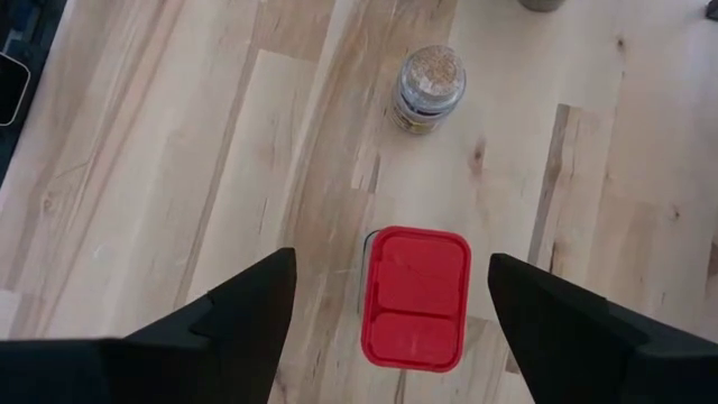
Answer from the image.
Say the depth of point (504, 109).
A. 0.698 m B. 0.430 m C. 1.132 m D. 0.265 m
D
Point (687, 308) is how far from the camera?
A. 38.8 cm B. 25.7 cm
B
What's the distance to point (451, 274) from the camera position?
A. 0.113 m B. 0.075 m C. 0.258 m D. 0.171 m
D
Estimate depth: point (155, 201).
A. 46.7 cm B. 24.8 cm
B
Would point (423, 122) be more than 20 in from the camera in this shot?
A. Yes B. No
B
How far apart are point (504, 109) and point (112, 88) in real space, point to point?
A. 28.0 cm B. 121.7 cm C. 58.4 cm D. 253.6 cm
A
